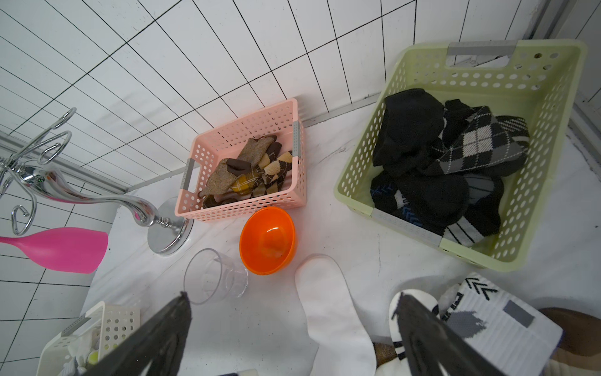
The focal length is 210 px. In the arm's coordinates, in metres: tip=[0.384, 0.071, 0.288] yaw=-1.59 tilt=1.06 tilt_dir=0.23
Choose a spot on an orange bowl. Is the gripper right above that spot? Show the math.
Orange bowl: pixel (268, 238)
Going straight down, the gripper lands at: (367, 320)
Offset right in the picture ≈ -0.159 m
Offset up in the picture ≈ 0.126 m
Picture right, in the arm's axes = (cos(yaw), sin(yaw)) = (cos(-1.59), sin(-1.59)) = (-0.019, -1.000)
Picture up, in the arm's axes = (-sin(yaw), cos(yaw)) = (1.000, -0.019)
Move = offset right * picture right + offset up * picture up = -0.159 * (-0.019, -1.000) + 0.126 * (1.000, -0.019) = (0.129, 0.157) m
New position = tip + move = (0.384, 0.071) + (0.129, 0.157) = (0.513, 0.228) m
Distance to move = sqrt(0.129^2 + 0.157^2) = 0.203 m
Lined up (within 0.02 m)? 0.203 >= 0.02, so no
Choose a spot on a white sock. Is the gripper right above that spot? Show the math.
White sock: pixel (345, 357)
Going straight down, the gripper lands at: (367, 320)
Offset right in the picture ≈ -0.038 m
Offset up in the picture ≈ -0.043 m
Picture right, in the arm's axes = (cos(yaw), sin(yaw)) = (cos(-1.59), sin(-1.59)) = (-0.019, -1.000)
Picture up, in the arm's axes = (-sin(yaw), cos(yaw)) = (1.000, -0.019)
Move = offset right * picture right + offset up * picture up = -0.038 * (-0.019, -1.000) + (-0.043) * (1.000, -0.019) = (-0.042, 0.039) m
New position = tip + move = (0.384, 0.071) + (-0.042, 0.039) = (0.342, 0.110) m
Distance to move = sqrt((-0.042)^2 + 0.039^2) = 0.057 m
Lined up (within 0.02 m)? 0.057 >= 0.02, so no
